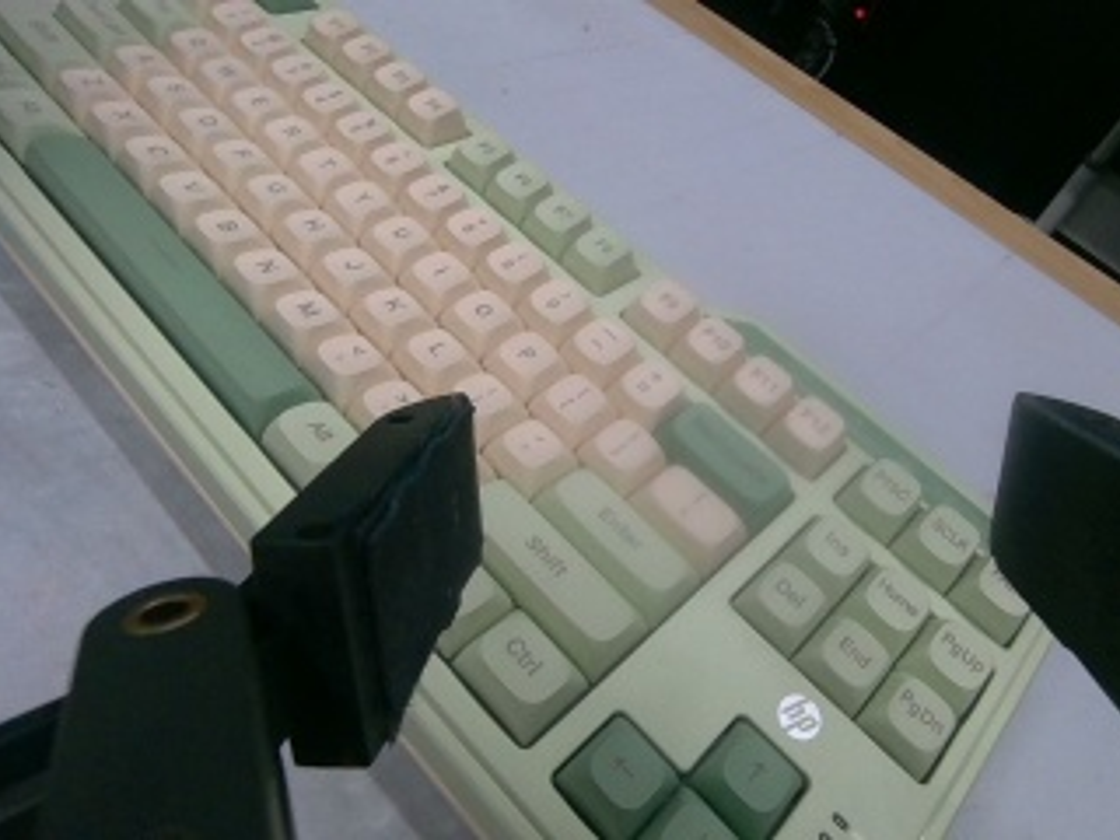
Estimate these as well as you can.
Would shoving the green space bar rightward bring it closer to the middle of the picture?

Yes

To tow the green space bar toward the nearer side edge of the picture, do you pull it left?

Yes

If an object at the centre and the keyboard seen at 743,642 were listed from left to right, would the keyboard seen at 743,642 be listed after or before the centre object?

After

